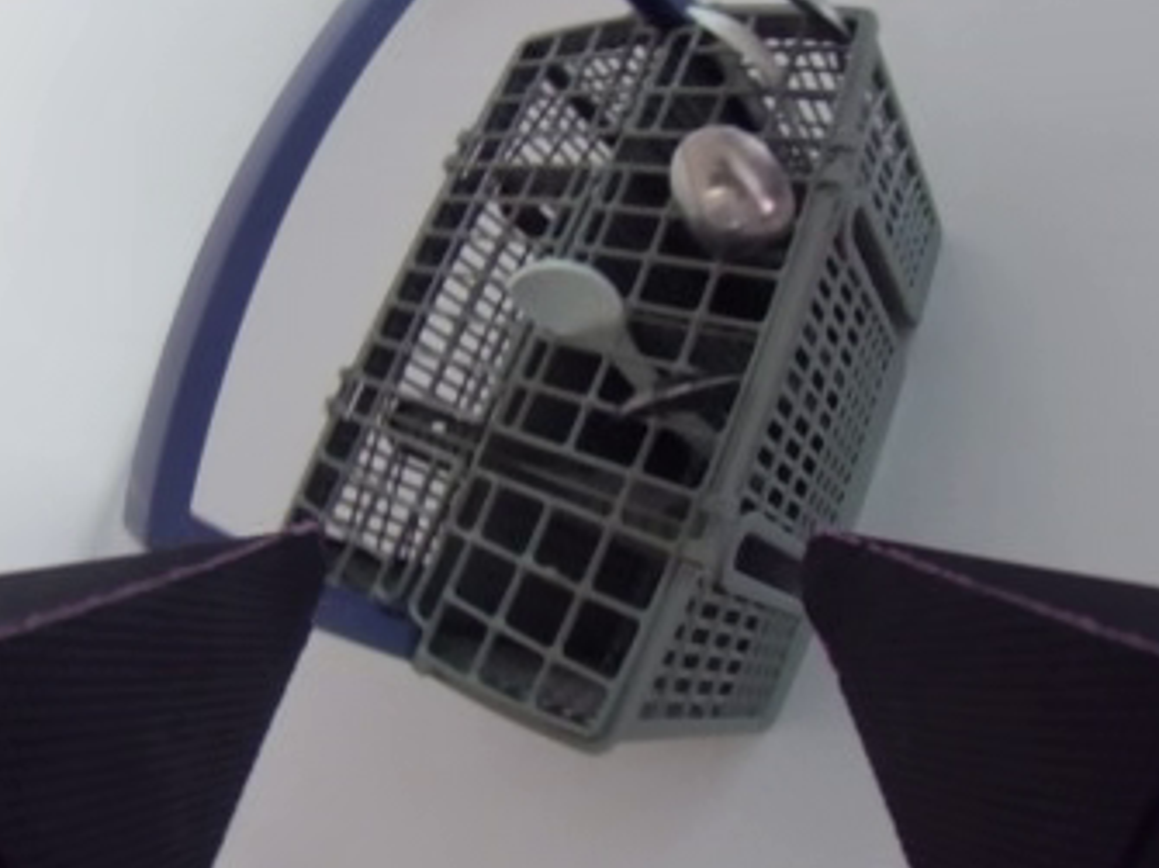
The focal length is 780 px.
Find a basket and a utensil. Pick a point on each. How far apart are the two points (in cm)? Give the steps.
Basket: pixel (576, 537), depth ≈ 19.4 cm
Utensil: pixel (728, 188), depth ≈ 18.8 cm
Offset across the image ≈ 9.5 cm
Depth offset = 19.4 - 18.8 = 0.6 cm
Distance = √(offset across the image² + depth offset²) = √(9.5² + 0.6²) = 9.5 cm
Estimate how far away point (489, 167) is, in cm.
27.3
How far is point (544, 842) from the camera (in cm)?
27.5
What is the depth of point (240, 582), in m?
0.080
